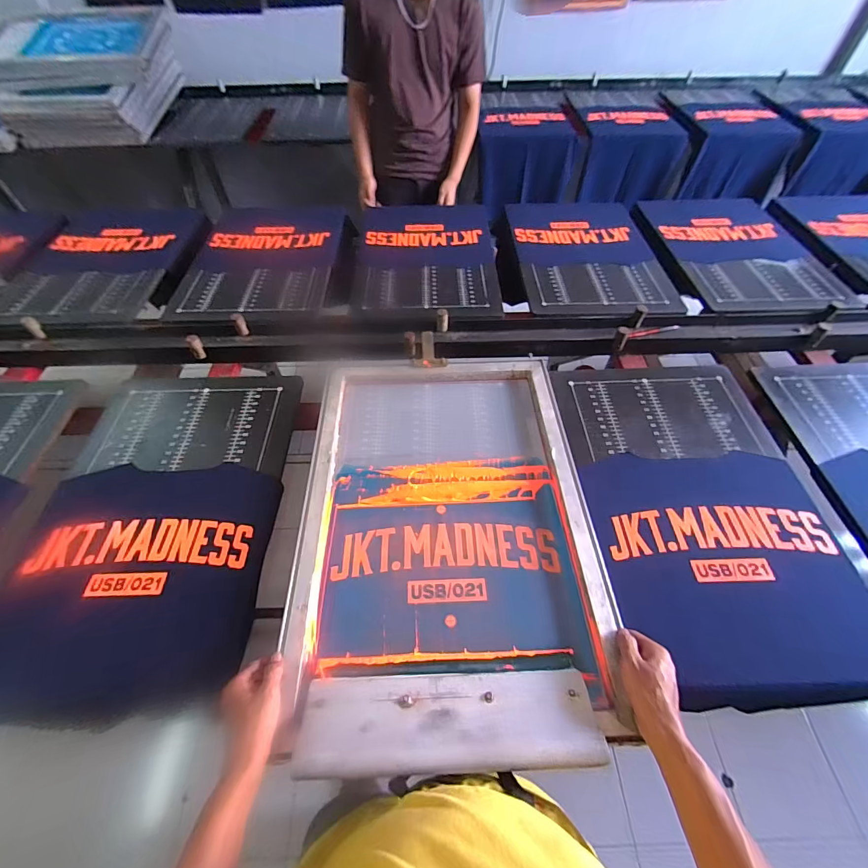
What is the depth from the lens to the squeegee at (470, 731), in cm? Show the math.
Opposite edges: (293, 745), (604, 735)
Real size across the line of sight ≈ 37.5 cm
Size in pixels = √((604 - 293)² + (745 - 735)²) = 311 px
Focal length ≈ 390 px
Distance from the camera = focal length · real size / size in pixels = 390 · 37.5 / 311 = 47.0 cm
